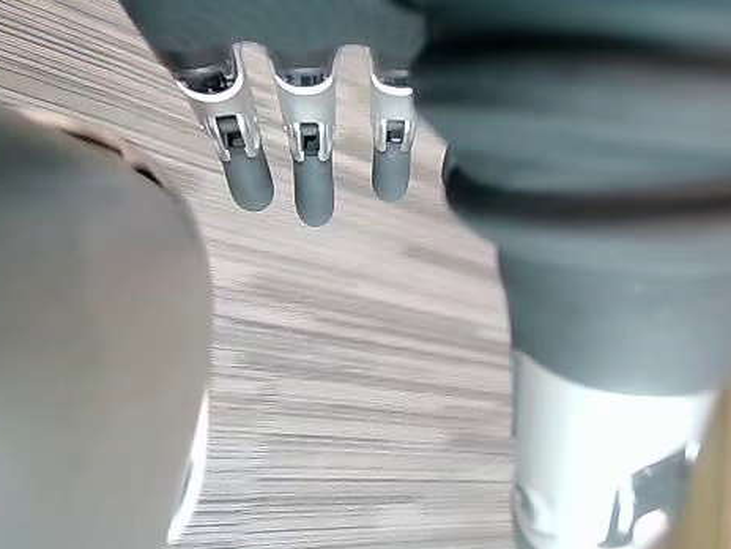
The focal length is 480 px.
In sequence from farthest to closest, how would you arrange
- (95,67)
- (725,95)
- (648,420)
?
(95,67), (648,420), (725,95)

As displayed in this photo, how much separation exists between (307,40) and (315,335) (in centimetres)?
56.0

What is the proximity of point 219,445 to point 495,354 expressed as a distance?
46.9 centimetres

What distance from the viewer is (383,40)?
76mm

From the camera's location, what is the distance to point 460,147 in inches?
2.52

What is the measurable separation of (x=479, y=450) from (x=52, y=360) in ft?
2.484

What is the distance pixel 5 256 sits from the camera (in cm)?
10.5

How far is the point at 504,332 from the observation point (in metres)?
0.819

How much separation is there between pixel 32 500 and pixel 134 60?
0.534m

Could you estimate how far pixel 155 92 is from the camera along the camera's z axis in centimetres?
52.7

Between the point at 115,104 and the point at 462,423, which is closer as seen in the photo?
the point at 115,104

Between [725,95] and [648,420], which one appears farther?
[648,420]

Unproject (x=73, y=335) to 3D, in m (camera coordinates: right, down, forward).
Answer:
(-0.074, 0.015, 0.118)

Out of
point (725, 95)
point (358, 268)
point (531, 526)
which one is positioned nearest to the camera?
point (725, 95)

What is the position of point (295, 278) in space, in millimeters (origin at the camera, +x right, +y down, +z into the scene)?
(-91, 4, 613)

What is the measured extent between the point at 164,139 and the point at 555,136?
55.5 centimetres

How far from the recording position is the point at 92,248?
132mm

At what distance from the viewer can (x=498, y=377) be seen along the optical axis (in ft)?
2.641

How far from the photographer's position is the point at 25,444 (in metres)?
0.103

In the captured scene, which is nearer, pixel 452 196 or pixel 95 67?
pixel 452 196

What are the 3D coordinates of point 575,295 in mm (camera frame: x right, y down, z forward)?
(28, 3, 65)

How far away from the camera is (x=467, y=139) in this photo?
2.40 inches

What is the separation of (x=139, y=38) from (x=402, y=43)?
1.838 feet
